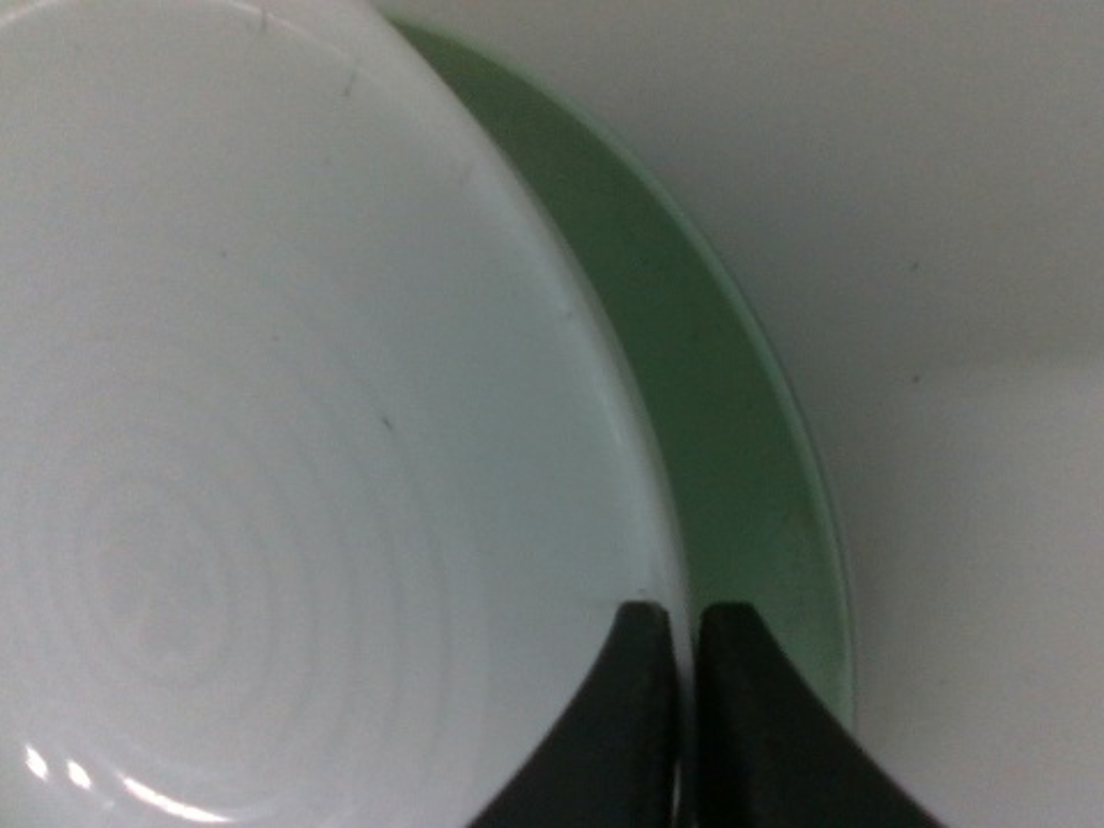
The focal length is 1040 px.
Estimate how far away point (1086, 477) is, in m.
0.14
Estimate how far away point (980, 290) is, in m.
0.14
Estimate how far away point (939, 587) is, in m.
0.14
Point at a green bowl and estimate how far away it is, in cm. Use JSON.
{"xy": [753, 509], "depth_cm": 15.7}
